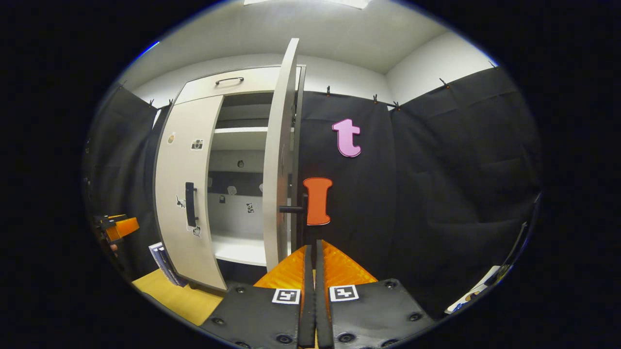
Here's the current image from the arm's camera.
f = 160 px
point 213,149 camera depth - 65.3 centimetres
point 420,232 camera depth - 71.3 centimetres
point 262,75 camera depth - 43.7 centimetres
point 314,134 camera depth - 96.1 centimetres
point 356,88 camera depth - 158.6 centimetres
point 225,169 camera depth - 68.9 centimetres
